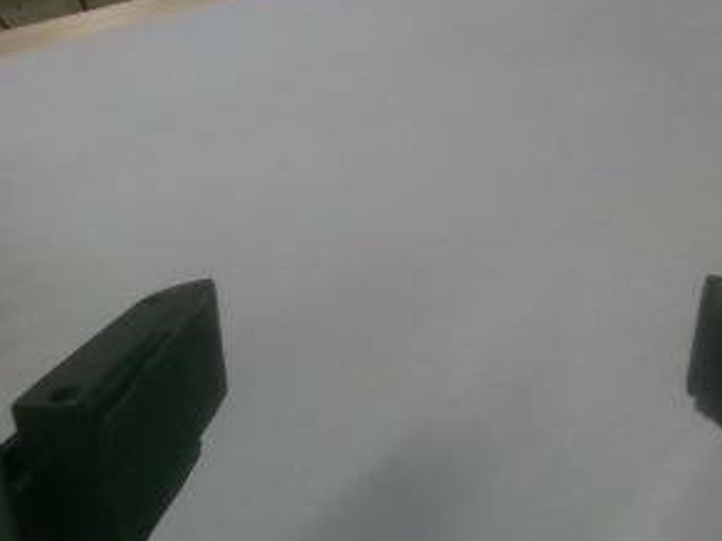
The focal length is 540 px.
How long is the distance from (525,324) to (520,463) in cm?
4.6

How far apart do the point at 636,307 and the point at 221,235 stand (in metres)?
0.148

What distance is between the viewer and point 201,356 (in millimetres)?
89

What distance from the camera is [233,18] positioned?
34.0 cm

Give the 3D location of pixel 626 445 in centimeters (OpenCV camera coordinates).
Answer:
(7.2, 4.7, 13.9)

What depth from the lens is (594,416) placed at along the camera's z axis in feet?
0.476

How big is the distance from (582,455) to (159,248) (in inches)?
6.12

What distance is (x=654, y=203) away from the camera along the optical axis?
20.6 centimetres

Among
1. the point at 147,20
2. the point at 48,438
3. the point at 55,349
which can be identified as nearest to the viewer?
the point at 48,438

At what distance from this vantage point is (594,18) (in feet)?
1.085

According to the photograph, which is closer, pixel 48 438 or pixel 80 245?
pixel 48 438

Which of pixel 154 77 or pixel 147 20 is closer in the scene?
pixel 154 77

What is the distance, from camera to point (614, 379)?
0.500 feet

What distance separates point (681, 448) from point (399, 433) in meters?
0.076

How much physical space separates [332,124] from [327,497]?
0.172 metres

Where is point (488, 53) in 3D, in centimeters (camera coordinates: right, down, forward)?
(7.3, -12.4, 29.9)

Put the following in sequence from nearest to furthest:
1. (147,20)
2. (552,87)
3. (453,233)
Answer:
(453,233)
(552,87)
(147,20)

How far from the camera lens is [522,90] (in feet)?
0.884

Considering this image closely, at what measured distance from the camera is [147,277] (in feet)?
0.619

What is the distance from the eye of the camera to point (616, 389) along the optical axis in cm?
15.0

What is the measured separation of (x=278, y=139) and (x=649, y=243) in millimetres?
161

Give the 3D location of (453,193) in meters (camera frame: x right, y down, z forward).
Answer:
(0.038, -0.031, 0.214)

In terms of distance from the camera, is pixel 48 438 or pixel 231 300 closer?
pixel 48 438
